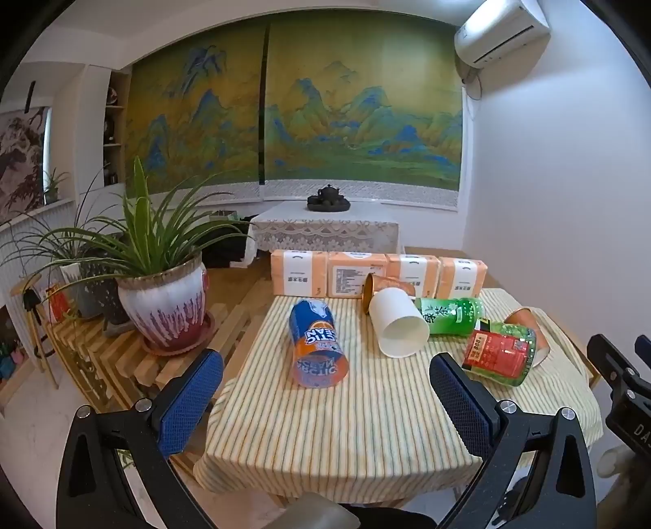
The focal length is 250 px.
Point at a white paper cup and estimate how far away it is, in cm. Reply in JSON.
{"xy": [399, 324], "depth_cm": 32.5}
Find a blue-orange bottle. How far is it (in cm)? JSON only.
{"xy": [317, 346], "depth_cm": 27.4}
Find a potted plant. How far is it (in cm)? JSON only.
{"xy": [163, 301], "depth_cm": 29.5}
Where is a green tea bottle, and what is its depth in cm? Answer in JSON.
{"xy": [450, 315], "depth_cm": 36.0}
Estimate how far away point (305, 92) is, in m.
1.442
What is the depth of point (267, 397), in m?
0.277
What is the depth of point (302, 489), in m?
0.201
